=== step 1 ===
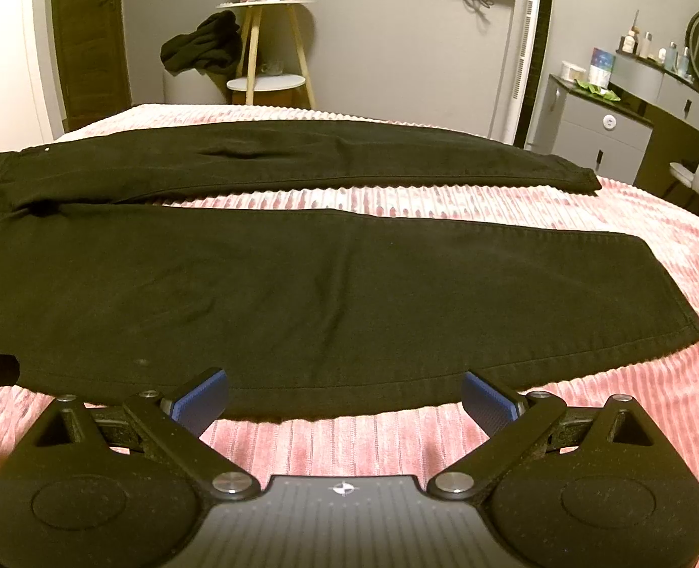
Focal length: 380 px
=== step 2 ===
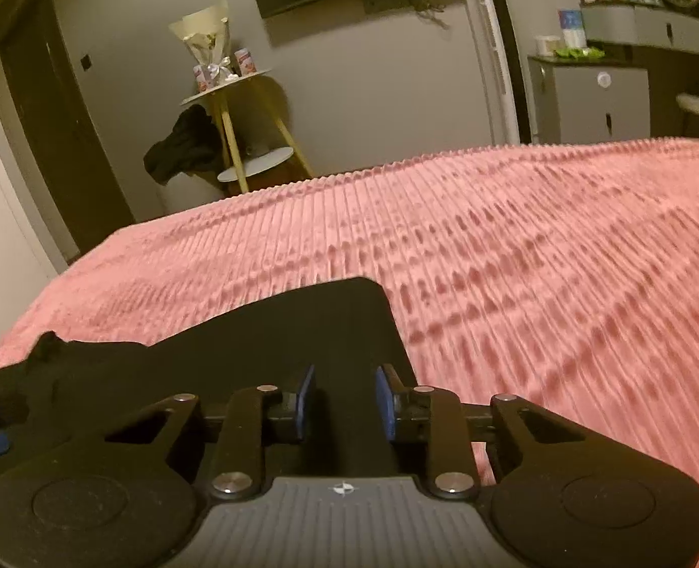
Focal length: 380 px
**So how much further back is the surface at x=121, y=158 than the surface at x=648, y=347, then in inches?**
approx. 80.2 in

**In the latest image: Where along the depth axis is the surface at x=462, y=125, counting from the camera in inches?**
approx. 64.2 in

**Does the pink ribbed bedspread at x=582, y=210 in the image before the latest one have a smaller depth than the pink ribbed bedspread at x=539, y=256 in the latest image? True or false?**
false

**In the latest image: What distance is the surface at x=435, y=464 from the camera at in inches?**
approx. 2.4 in

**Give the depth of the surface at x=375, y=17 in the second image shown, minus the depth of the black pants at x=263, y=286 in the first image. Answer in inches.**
45.2 in

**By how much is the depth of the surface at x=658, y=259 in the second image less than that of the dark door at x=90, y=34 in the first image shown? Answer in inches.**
64.5 in

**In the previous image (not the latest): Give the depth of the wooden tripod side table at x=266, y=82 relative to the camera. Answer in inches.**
approx. 65.7 in

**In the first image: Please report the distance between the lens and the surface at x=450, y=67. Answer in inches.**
approx. 62.6 in

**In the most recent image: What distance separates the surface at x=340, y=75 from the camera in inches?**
approx. 64.3 in

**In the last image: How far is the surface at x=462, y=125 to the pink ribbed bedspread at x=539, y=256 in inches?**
approx. 62.9 in

